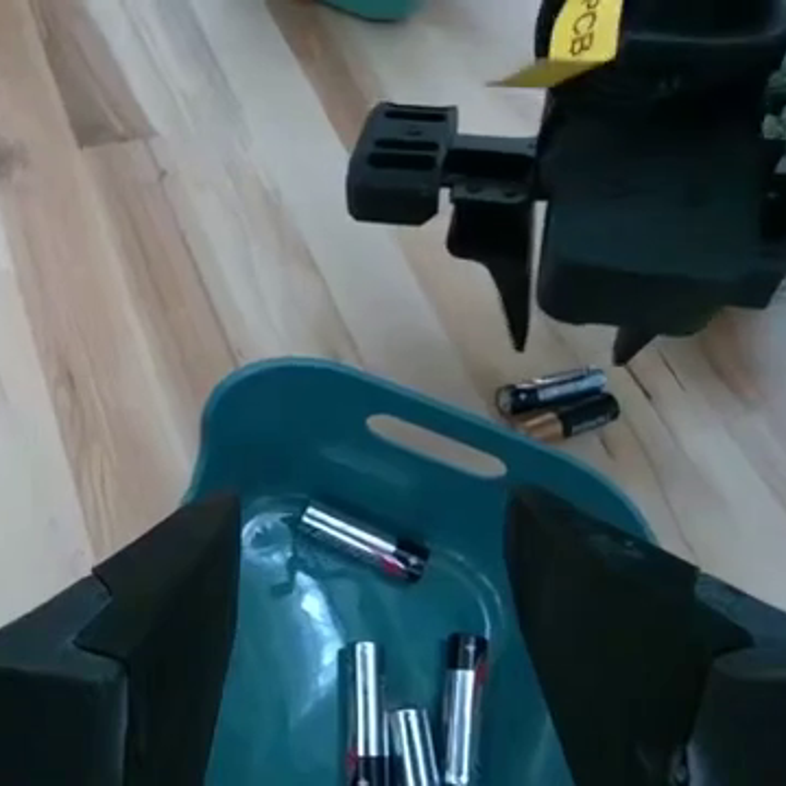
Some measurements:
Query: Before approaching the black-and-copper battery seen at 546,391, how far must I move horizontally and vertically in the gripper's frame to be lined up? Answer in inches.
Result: right: 3.8 inches / down: 2.0 inches
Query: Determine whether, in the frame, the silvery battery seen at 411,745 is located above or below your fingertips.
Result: below
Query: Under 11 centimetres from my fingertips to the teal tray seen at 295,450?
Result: no
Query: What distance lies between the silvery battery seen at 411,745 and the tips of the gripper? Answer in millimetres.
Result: 161 millimetres
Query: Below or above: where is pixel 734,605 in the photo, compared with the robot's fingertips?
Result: below
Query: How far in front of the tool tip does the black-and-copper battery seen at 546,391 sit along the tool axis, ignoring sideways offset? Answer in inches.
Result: 7.7 inches
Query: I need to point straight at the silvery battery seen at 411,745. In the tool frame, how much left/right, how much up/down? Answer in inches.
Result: right: 1.0 inches / down: 5.3 inches
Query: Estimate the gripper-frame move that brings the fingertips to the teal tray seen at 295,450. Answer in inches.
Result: left: 0.5 inches / down: 2.0 inches / forward: 5.1 inches
